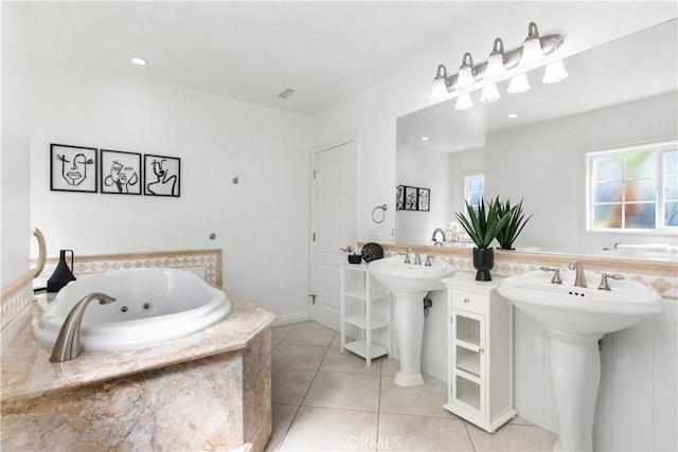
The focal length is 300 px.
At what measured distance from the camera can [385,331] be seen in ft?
8.61

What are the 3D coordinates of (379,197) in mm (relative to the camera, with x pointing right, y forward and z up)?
(364, 2684, 256)

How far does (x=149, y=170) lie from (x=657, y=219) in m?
3.39

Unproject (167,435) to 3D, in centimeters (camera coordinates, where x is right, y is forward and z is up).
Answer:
(-65, 113, -79)

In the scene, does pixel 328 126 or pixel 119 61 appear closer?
pixel 119 61

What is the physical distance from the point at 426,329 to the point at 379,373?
19.0 inches

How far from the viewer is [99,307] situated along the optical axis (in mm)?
2084

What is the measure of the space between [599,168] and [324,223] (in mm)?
2378

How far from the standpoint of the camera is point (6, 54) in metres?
1.16

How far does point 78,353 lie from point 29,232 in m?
0.85

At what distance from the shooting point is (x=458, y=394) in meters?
1.79

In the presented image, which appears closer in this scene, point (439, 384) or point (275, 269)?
point (439, 384)

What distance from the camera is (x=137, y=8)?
176 centimetres

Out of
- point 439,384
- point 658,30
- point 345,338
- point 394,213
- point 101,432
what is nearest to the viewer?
point 101,432

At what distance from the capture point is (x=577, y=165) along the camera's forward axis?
5.18 feet

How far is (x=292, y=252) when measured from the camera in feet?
11.3

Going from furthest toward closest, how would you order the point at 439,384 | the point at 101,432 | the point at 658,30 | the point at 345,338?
the point at 345,338
the point at 439,384
the point at 658,30
the point at 101,432

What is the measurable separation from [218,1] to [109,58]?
122 centimetres

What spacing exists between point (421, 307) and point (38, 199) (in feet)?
9.53

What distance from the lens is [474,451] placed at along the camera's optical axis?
1.47 metres

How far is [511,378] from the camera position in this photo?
1761mm

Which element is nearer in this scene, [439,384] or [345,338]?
[439,384]

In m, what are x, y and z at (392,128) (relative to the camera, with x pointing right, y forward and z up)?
(0.45, 2.55, 0.83)
